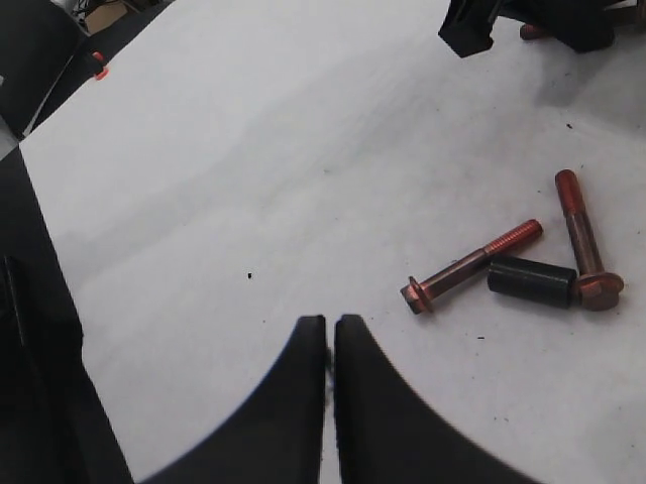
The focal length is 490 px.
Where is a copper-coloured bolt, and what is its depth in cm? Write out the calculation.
Pixel: (418, 294)
Endpoints: (408, 302), (527, 221)
Apparent size = √((527 − 408)² + (302 − 221)²) = 144 px
Real size ≈ 7.2 cm
Depth = focal length × real size ÷ apparent size = 490 × 7.2 ÷ 144 = 24.5 cm
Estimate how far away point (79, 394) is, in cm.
31.6
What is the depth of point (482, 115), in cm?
29.1
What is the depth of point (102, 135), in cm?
48.6
